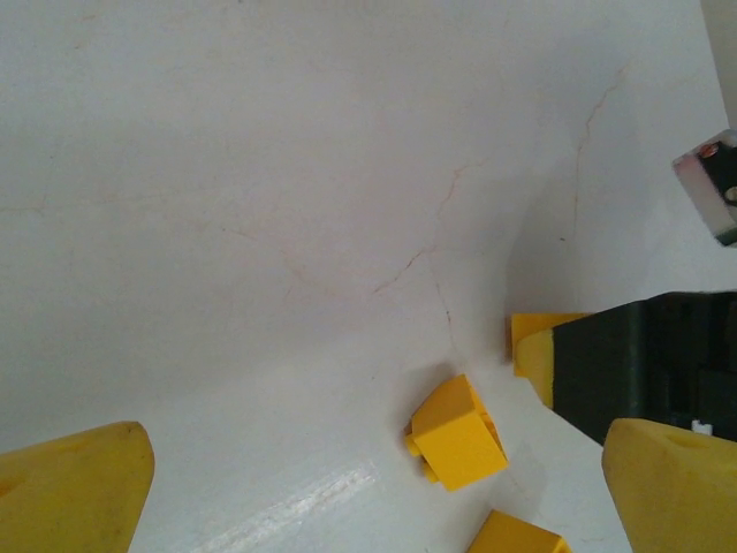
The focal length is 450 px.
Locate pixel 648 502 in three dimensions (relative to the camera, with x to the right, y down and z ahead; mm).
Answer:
(50, 41, 80)

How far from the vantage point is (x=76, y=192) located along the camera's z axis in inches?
5.57

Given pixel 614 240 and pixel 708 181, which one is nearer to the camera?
pixel 708 181

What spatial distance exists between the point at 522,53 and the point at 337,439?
0.829ft

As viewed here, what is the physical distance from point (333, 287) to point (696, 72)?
46.2 centimetres

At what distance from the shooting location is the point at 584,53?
12.73 inches

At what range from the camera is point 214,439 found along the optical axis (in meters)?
0.155

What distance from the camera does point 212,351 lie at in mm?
158

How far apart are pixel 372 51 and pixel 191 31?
0.275ft

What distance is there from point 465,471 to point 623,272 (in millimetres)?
205

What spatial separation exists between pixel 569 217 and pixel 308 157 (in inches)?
7.18

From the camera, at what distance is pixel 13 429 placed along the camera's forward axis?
12.6 cm

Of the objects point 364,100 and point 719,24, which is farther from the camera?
point 719,24

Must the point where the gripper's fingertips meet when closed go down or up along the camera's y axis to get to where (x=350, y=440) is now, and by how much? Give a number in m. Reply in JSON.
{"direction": "down", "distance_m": 0.032}

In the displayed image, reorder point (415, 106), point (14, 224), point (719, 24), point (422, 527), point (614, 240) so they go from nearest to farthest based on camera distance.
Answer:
point (14, 224), point (422, 527), point (415, 106), point (614, 240), point (719, 24)

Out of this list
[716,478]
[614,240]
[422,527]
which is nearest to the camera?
[716,478]

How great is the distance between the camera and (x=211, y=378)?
15.7 centimetres

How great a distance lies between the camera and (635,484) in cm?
8.4

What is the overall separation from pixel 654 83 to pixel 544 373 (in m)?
0.322

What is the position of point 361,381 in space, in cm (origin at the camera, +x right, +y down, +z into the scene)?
(-0.3, 4.4, 18.9)

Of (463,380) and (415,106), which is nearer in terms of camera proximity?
(463,380)

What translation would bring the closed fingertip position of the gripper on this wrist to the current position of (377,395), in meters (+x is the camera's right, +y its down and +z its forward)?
(0.002, 0.016, 0.099)

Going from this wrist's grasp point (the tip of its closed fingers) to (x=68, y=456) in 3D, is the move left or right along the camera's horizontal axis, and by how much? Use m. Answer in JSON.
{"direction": "left", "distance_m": 0.052}

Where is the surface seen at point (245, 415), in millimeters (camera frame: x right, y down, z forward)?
(-44, 50, 162)

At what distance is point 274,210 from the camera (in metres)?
0.178

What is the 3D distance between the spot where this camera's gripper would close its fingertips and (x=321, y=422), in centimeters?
8.9

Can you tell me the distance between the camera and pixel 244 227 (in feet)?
0.558
